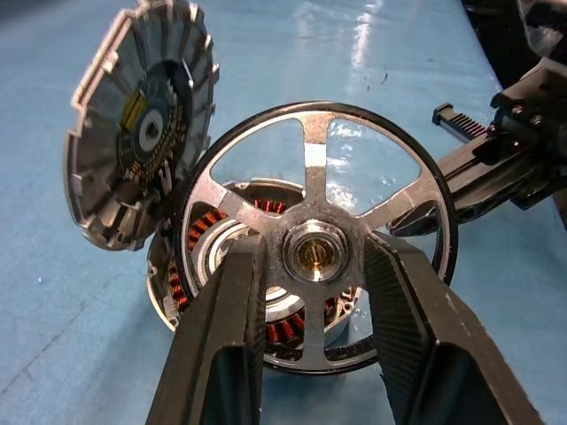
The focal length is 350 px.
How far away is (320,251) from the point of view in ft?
0.312

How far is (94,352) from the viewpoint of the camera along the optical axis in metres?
0.157

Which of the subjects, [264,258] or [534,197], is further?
[534,197]

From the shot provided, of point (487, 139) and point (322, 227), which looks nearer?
point (322, 227)

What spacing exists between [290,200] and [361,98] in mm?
206

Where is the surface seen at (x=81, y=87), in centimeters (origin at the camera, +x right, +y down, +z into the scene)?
(-5.1, -3.3, 8.7)

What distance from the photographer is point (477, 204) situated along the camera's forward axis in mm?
158

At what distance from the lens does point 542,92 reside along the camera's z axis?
0.153m

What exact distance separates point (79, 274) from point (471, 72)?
17.00 inches

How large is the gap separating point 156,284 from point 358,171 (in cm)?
17.0

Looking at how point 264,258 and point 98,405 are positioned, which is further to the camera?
point 98,405

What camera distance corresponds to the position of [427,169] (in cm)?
9.8

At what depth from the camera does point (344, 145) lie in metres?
0.280

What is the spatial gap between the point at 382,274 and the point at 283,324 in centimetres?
6.6

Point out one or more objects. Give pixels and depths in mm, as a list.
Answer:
- spoked rotor (317, 235): 95 mm

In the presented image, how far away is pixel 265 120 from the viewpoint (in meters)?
0.097

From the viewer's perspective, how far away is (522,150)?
0.156 metres

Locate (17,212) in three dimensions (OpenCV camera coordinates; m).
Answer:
(-0.170, -0.003, 0.221)
